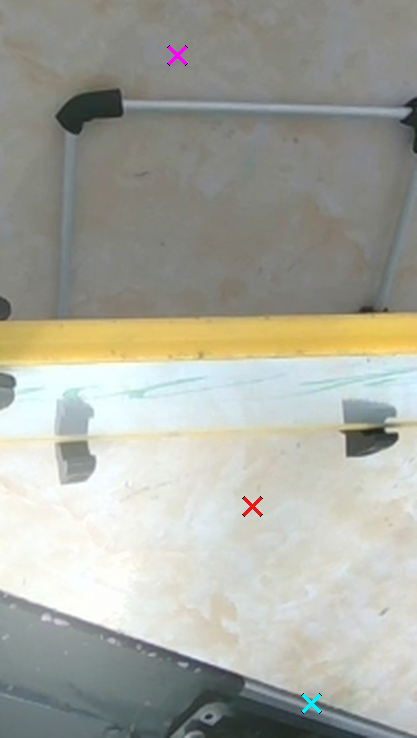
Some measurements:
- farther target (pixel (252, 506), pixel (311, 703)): Pixel (311, 703)
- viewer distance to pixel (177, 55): 34cm
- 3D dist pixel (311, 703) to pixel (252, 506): 19cm
